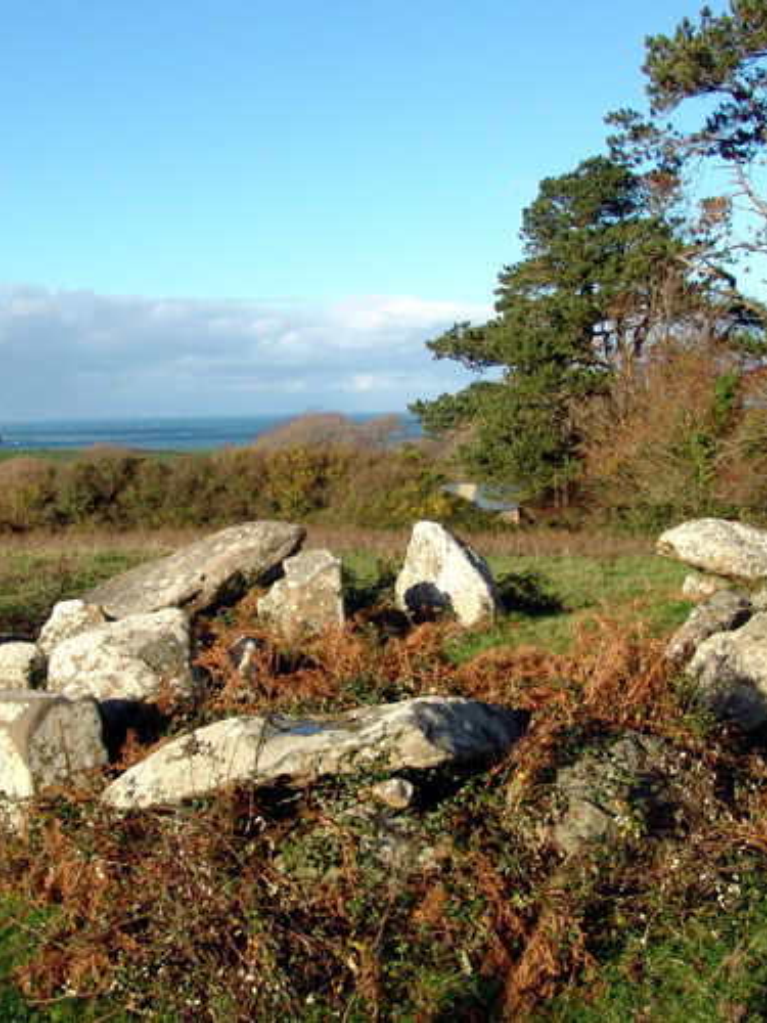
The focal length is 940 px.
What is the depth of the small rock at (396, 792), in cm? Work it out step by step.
Edge pixels: (371, 793), (416, 793)
Physical size ~ 23.1 cm
Size in pixels = 416 - 371 = 45 px
Distance from the camera = focal length * physical size / size in pixels = 940 * 23.1 / 45 = 482.5 cm
